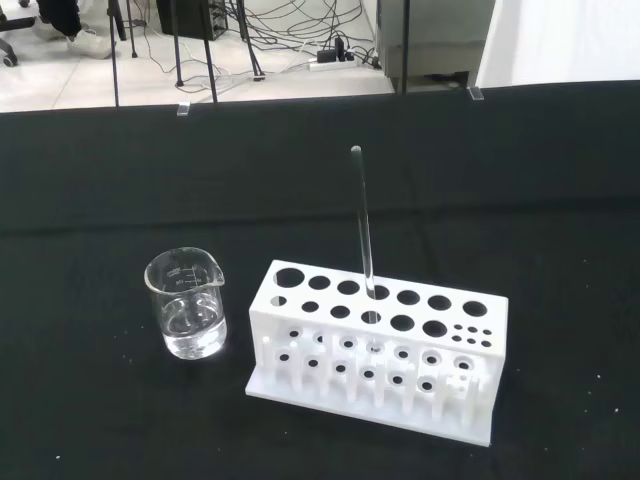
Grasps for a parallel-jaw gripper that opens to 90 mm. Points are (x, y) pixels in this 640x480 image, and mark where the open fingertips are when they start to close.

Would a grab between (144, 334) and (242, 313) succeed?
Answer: No

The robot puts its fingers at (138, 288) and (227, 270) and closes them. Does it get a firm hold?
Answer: Yes

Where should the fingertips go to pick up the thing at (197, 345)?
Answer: [[139, 301], [231, 279]]

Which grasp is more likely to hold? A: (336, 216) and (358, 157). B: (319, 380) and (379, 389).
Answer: A

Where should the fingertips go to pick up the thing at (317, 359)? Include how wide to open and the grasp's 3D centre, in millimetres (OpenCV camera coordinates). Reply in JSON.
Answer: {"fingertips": [[325, 178], [390, 181]], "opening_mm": 52, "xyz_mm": [28, -48, 485]}

